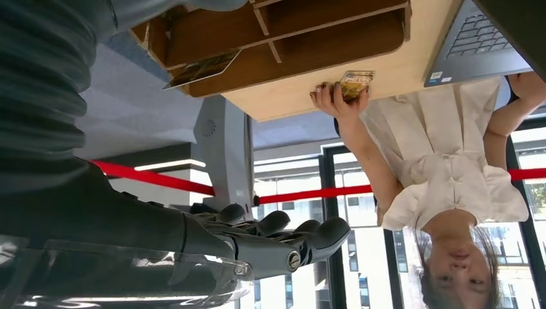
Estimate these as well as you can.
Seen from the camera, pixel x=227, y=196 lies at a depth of 1.133 meters.
